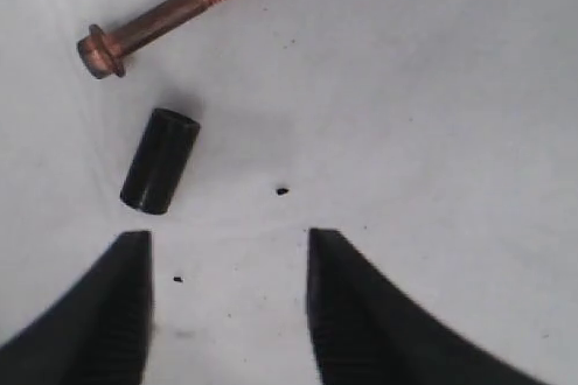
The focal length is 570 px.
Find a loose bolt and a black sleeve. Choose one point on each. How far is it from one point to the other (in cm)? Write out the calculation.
Loose bolt: at (176, 14), depth ~ 20.0 cm
Black sleeve: at (160, 161), depth ~ 20.2 cm
Difference in the image plane ~ 5.2 cm
Depth difference = 20.2 - 20.0 = 0.2 cm
Distance = sqrt(difference in the image plane**2 + depth difference**2) = sqrt(5.2**2 + 0.2**2) = 5.2 cm
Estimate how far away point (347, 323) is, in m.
0.09
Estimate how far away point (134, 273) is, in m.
0.10
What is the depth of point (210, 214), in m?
0.21
